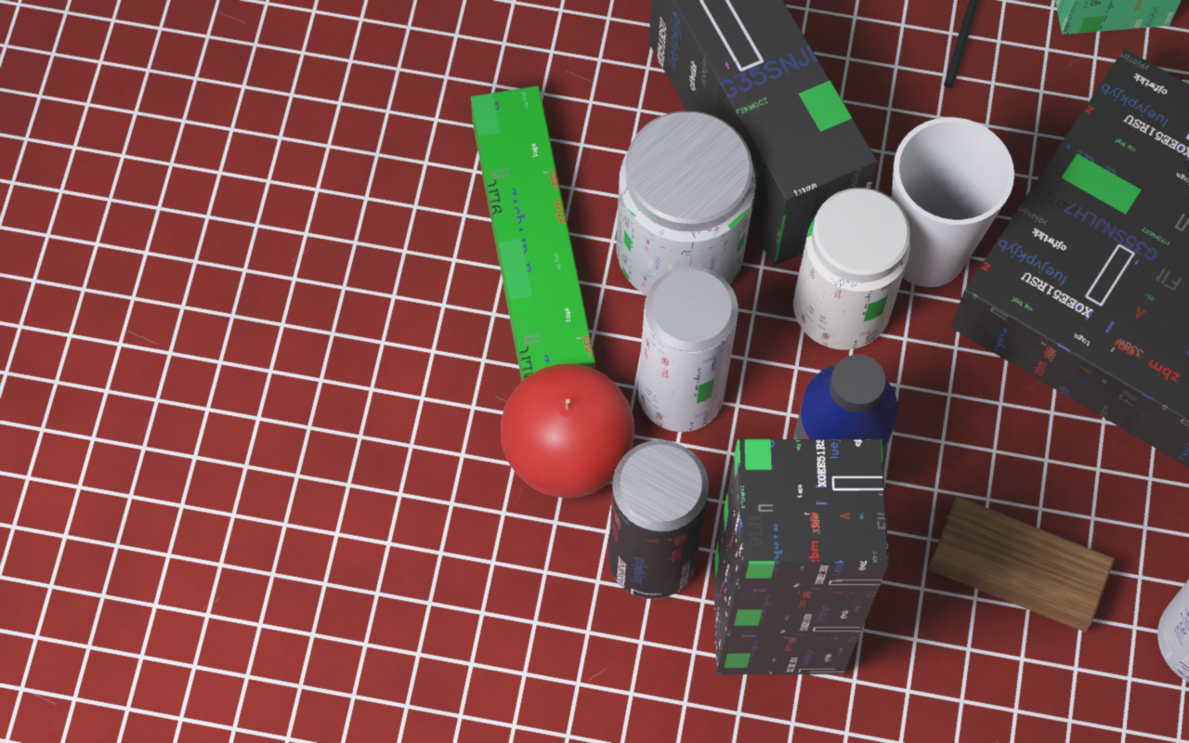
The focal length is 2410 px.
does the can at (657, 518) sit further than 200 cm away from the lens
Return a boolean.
false

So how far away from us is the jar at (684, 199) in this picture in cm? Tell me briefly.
141 cm, roughly.

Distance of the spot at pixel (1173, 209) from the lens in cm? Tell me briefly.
Around 148 cm.

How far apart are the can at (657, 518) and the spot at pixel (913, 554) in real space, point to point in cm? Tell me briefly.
My estimate is 21 cm.

